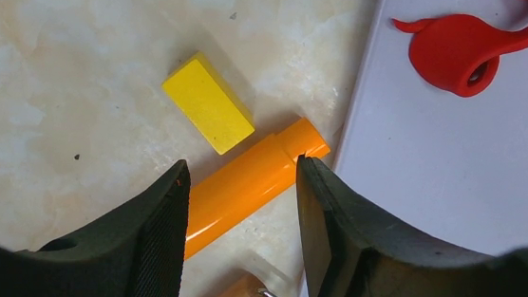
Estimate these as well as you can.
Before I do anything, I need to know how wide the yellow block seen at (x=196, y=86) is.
Approximately 0.027 metres
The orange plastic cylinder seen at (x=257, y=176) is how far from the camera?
Approximately 0.225 metres
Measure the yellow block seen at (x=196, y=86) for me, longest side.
Approximately 0.051 metres
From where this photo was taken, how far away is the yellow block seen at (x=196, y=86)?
Approximately 0.213 metres
